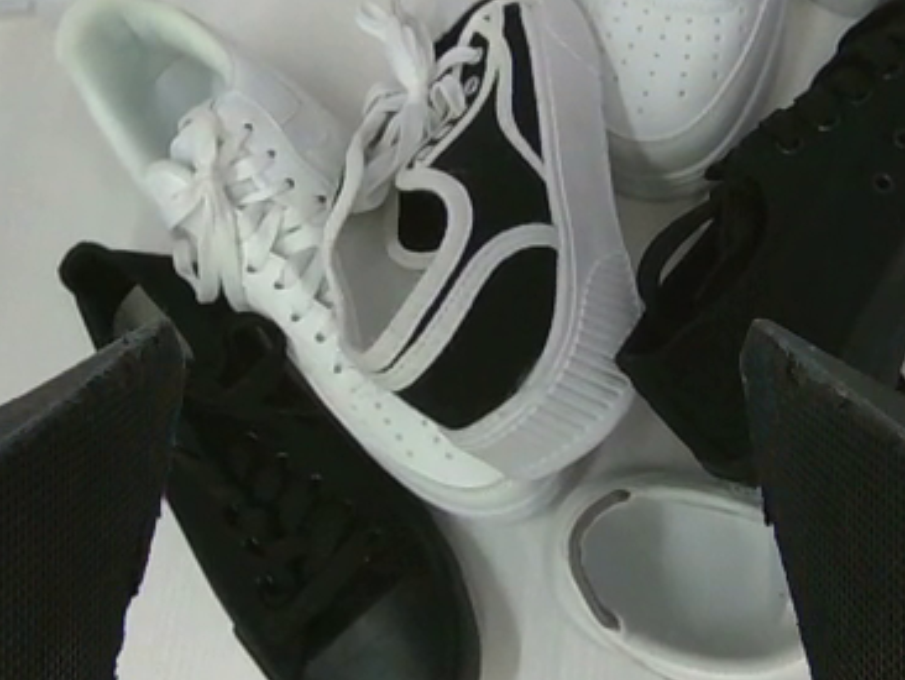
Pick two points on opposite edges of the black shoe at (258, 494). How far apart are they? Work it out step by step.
Real span ≈ 8.0 cm
Edges: (186, 533), (354, 444)
Span in pixels = sqrt((354 - 186)^2 + (533 - 444)^2) = 190 px
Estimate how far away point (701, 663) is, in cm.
31.1
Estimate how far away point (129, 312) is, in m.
0.431
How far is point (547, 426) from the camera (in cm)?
30.0
